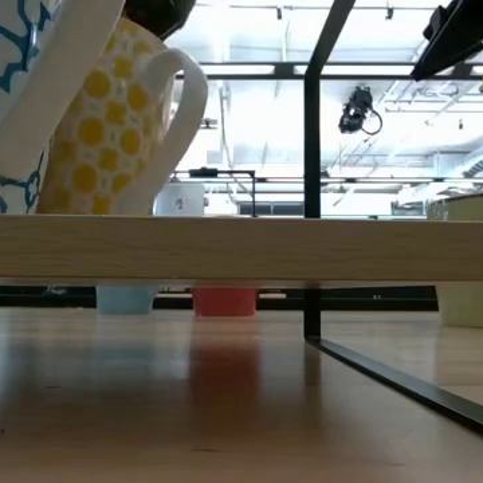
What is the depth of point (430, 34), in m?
0.476
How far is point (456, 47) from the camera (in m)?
0.368
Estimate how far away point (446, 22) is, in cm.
41.2
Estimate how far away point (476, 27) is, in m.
0.362
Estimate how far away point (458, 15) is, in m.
0.362
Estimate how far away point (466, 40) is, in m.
0.365
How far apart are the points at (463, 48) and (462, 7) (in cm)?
3.2
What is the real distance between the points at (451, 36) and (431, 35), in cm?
12.6
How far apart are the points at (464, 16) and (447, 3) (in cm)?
10.1
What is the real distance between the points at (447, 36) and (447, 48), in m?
0.010
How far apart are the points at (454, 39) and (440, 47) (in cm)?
1.1
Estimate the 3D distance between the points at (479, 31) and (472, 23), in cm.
0.9
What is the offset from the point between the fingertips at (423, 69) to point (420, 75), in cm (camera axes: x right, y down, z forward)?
0.4, 0.0, 1.5
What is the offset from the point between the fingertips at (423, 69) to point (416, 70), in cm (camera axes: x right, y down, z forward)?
0.0, -0.5, 1.5
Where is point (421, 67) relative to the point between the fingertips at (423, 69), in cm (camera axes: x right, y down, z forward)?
0.5, -0.7, 1.5
